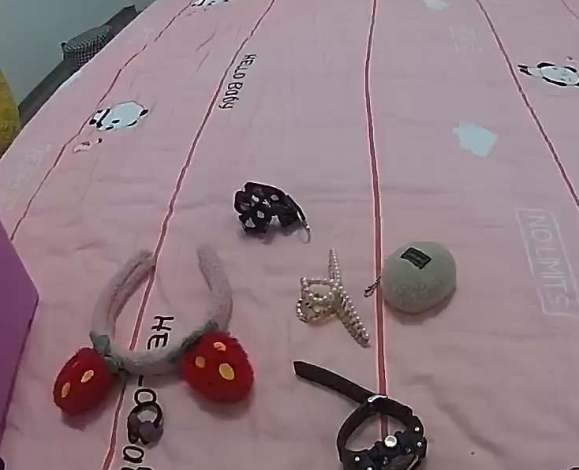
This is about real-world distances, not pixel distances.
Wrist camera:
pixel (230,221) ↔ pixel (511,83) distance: 21 inches
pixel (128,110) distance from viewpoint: 32 inches
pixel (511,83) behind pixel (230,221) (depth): 7 inches
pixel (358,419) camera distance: 14 inches
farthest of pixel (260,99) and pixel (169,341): pixel (260,99)
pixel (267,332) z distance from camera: 18 inches
